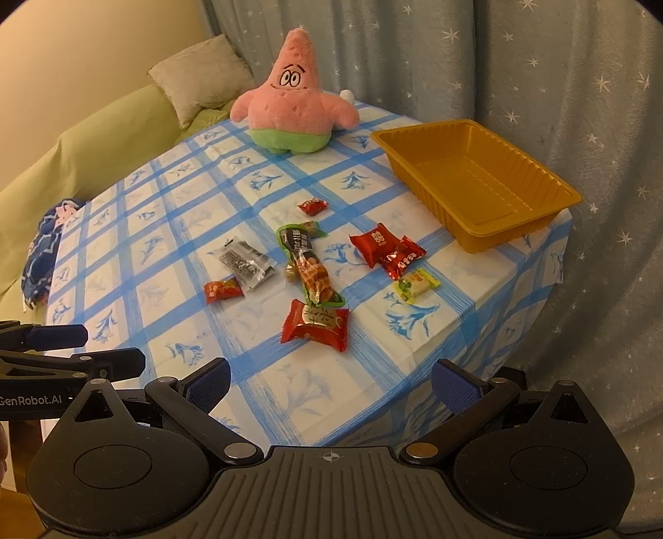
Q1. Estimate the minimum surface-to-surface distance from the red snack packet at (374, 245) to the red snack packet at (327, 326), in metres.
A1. about 0.062m

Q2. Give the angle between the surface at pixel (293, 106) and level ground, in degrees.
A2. about 60 deg

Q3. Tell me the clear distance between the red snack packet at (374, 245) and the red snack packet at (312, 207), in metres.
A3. about 0.096m

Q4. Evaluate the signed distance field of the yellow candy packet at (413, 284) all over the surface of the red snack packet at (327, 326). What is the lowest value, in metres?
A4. about 0.059m

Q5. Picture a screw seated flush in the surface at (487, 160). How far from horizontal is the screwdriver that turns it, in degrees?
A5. about 17 deg

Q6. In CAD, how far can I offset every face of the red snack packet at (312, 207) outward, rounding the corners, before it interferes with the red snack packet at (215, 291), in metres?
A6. about 0.133m

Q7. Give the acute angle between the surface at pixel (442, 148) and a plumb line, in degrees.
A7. about 16 deg

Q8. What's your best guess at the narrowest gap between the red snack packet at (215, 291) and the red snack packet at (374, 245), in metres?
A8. about 0.141m

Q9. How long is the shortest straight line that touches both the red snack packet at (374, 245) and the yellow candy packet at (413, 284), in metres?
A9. about 0.030m

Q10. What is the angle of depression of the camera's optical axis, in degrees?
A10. about 49 deg

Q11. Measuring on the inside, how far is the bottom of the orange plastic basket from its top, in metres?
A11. about 0.065m

